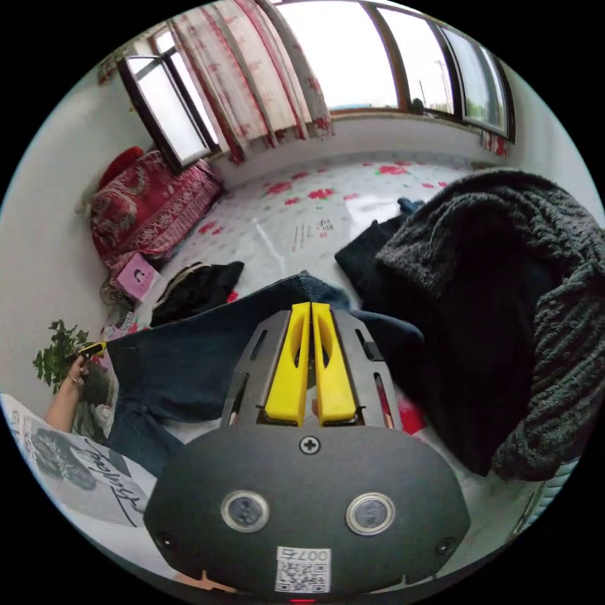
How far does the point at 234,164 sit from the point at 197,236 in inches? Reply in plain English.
Roughly 35.5 inches.

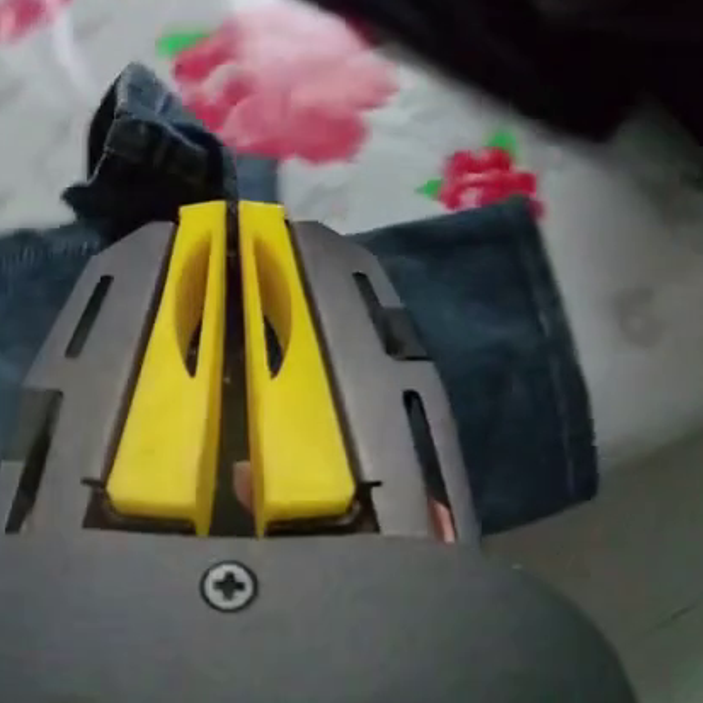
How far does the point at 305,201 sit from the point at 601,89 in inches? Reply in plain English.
Roughly 11.9 inches.

